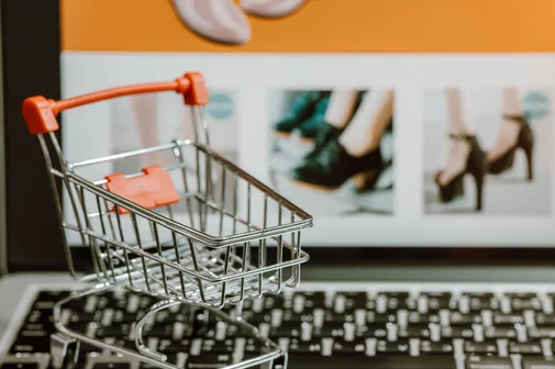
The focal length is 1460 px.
Between the keyboard key near (372, 362) and the laptop hinge near (441, 274), the distance is 11.6 centimetres.
